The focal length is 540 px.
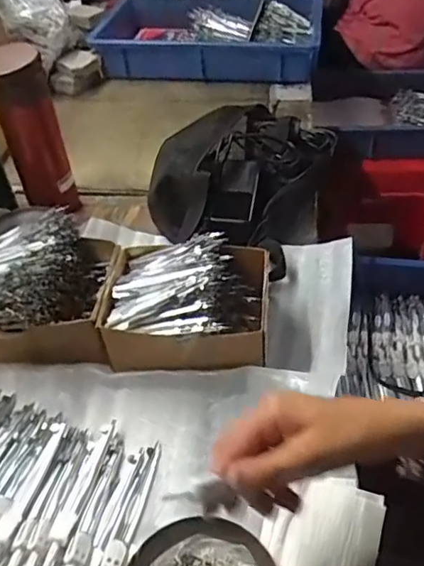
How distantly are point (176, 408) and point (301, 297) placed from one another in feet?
0.644

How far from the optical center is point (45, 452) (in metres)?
0.478

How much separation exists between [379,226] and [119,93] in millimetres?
831

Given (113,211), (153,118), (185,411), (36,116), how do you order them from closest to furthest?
(185,411), (36,116), (113,211), (153,118)

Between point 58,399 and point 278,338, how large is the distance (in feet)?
0.750

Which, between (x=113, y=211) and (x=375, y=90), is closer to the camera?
(x=113, y=211)

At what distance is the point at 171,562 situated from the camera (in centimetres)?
40.2

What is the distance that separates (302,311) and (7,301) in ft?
0.998

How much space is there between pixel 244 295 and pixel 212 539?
25.6 centimetres

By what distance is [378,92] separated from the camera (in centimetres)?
121.9

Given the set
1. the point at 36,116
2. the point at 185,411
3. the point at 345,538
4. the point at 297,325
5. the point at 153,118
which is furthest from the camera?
the point at 153,118

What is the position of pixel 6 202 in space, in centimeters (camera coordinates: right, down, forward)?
(-26.6, -10.5, 71.3)

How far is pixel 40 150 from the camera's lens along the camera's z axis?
68.4cm

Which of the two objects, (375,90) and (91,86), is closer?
(91,86)

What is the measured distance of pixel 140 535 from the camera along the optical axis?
43.1cm

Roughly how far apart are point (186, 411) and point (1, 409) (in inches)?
6.87

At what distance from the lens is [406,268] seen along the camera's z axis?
0.766 metres

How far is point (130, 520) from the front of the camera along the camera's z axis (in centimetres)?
43.6

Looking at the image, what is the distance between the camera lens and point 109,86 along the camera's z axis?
1013 mm

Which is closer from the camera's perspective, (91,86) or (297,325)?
(297,325)

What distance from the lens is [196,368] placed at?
52.7cm

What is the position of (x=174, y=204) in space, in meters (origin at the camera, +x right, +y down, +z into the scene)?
(-0.046, -0.097, 0.673)

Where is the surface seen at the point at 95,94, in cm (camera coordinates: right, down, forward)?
(-21.3, -34.7, 99.7)
